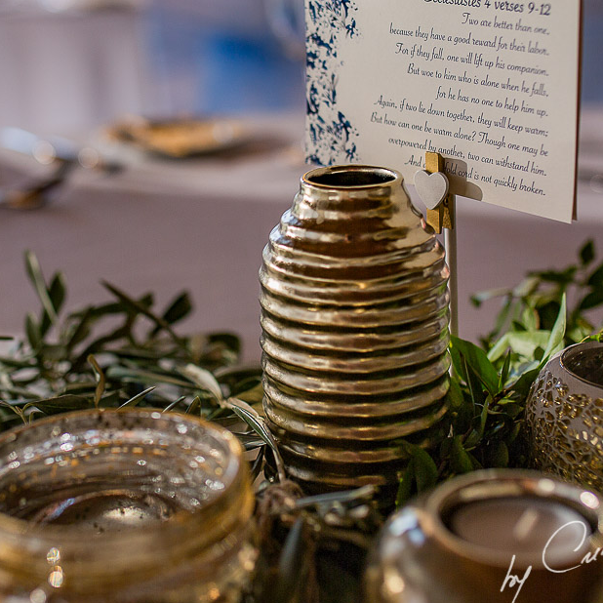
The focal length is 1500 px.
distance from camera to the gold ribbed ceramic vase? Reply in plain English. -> 0.612m from the camera.
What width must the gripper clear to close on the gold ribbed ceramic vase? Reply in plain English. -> It measures about 0.077m.
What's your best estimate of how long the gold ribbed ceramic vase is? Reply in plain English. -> Around 0.133m, longest side.
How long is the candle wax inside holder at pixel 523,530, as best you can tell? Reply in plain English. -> Approximately 0.047m.
